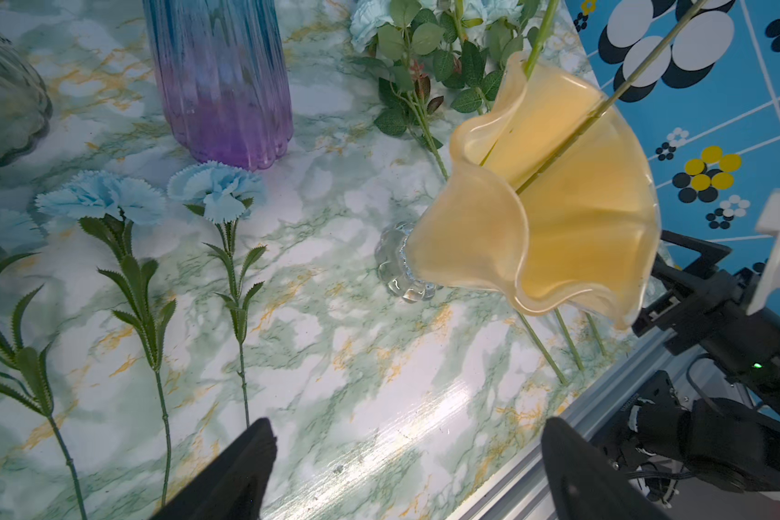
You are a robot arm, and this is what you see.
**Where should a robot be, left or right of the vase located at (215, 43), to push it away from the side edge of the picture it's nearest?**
Left

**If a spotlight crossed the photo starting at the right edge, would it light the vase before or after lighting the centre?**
After

